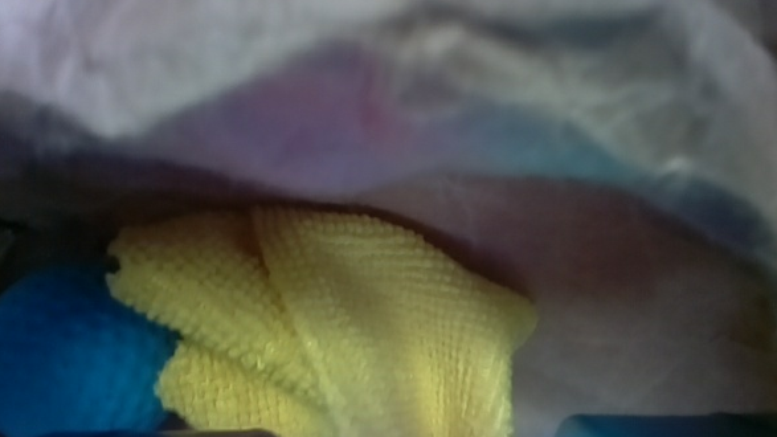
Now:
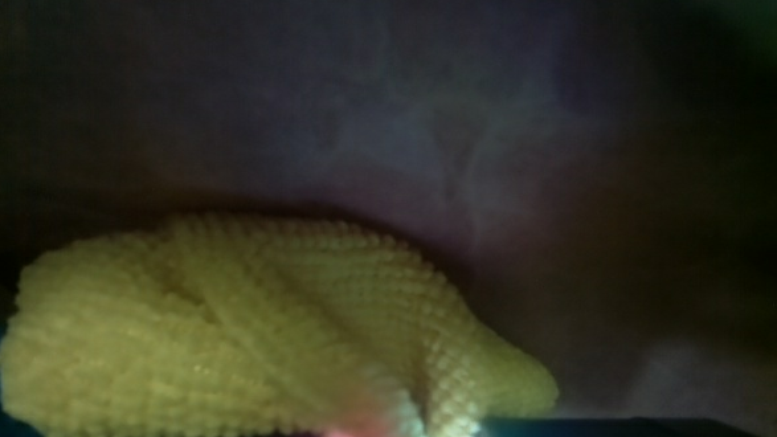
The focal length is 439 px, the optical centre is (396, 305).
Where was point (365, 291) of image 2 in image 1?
[384, 266]
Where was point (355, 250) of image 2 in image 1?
[376, 237]
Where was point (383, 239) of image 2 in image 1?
[395, 228]
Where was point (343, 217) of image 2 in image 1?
[366, 213]
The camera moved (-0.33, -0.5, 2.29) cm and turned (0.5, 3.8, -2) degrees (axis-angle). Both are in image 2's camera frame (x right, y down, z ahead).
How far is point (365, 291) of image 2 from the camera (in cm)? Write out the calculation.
Same point in image 1: (384, 266)
Lens distortion: small
Corrected for the turn = (384, 266) rotated by (-0.5, -3.8, 2) degrees = (356, 269)
Parallax in y = 269 - 291 = -22 px
Pixels from centre = 269 - 305 = -36 px
Depth = (focal length * move down - pixels from centre * move ahead) / parallax = (439 * (-0.5) - (-36) * 2.29) / (-22) = (-219.5 - (-82.44)) / (-22) = -137.06 / (-22) = 6.2 cm
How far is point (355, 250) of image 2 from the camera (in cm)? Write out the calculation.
Same point in image 1: (376, 237)
Lens distortion: small
Corrected for the turn = (376, 237) rotated by (-0.5, -3.8, 2) degrees = (349, 239)
Parallax in y = 239 - 250 = -11 px
Pixels from centre = 239 - 305 = -66 px
Depth = (focal length * move down - pixels from centre * move ahead) / parallax = (439 * (-0.5) - (-66) * 2.29) / (-11) = (-219.5 - (-151.14)) / (-11) = -68.36 / (-11) = 6.2 cm
